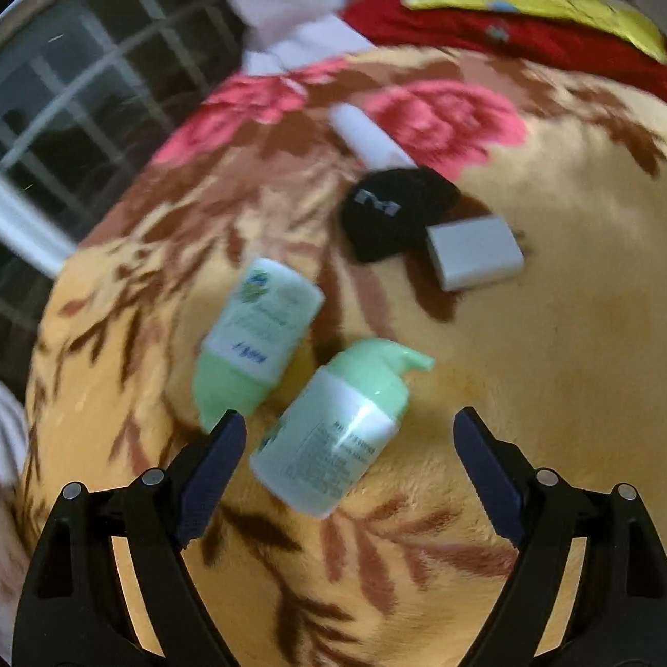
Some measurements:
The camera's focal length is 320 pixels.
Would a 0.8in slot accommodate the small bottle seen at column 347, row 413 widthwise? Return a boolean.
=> False
